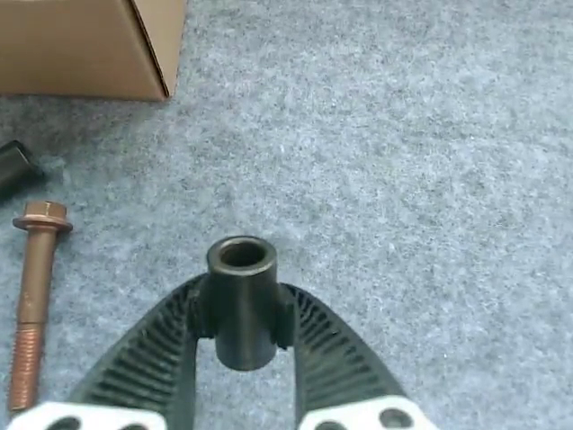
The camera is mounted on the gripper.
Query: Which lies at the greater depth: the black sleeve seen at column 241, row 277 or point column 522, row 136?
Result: point column 522, row 136
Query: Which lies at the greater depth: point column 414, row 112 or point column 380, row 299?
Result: point column 414, row 112
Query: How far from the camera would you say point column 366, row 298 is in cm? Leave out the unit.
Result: 16.1
